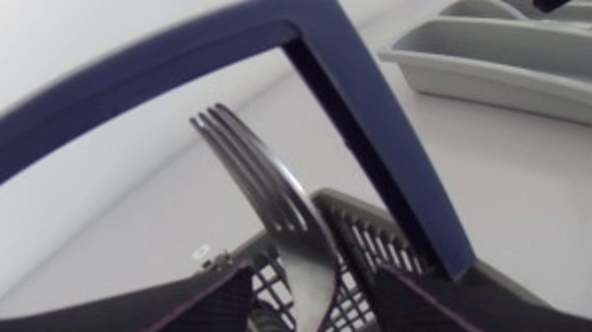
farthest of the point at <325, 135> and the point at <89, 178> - the point at <89, 178>
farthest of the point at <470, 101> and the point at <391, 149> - the point at <470, 101>
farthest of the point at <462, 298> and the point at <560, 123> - the point at <560, 123>
